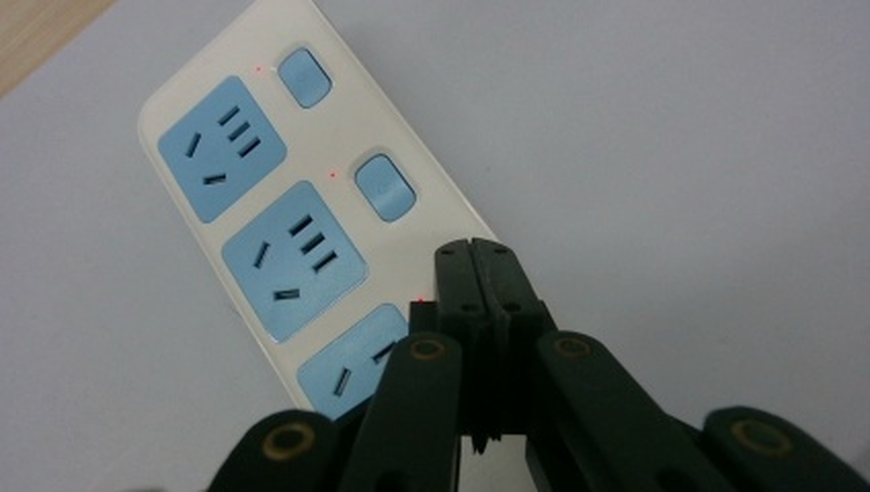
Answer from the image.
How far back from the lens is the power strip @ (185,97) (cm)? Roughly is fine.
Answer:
14
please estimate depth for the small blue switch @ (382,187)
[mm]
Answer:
119
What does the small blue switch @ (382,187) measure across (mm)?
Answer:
12
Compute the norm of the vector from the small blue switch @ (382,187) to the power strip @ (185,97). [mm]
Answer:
72
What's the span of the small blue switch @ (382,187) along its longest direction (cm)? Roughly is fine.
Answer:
2
